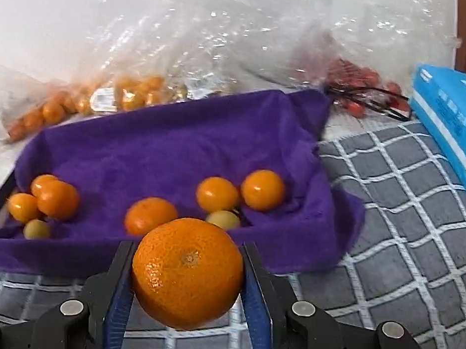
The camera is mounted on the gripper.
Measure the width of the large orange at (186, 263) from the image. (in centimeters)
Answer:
approximately 3.8 centimeters
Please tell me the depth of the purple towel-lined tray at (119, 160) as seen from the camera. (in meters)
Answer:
approximately 0.352 meters
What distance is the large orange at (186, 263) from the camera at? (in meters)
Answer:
approximately 0.096 meters
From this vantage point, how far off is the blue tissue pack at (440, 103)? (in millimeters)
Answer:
approximately 220 millimeters
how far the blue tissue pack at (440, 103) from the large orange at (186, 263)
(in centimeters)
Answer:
approximately 29.5 centimeters
